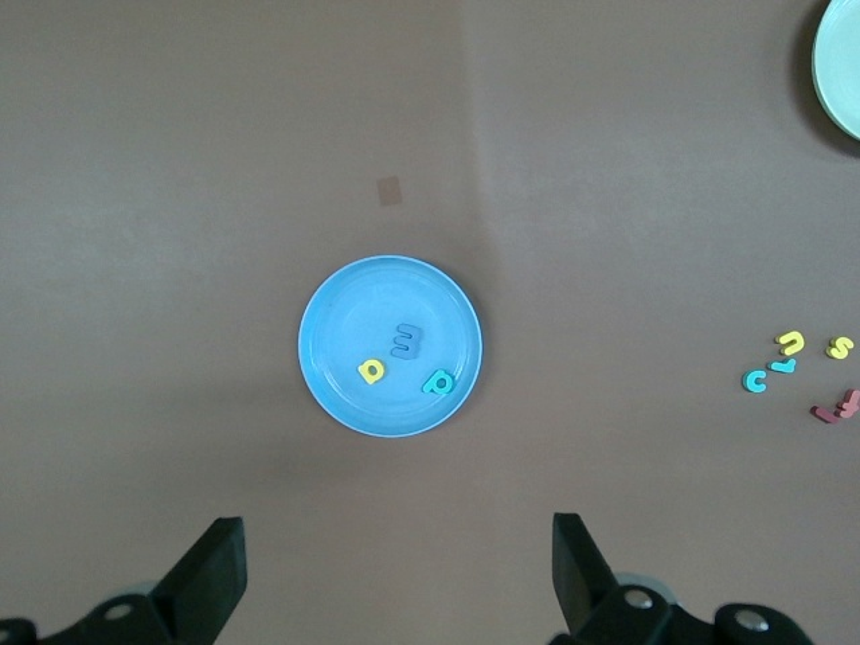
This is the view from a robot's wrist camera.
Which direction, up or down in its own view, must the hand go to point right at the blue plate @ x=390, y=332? up
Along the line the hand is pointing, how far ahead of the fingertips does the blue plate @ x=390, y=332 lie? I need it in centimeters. 41.6
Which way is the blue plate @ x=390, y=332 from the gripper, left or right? left
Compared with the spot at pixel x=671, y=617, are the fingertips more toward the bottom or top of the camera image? top
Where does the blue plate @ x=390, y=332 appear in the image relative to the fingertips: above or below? above
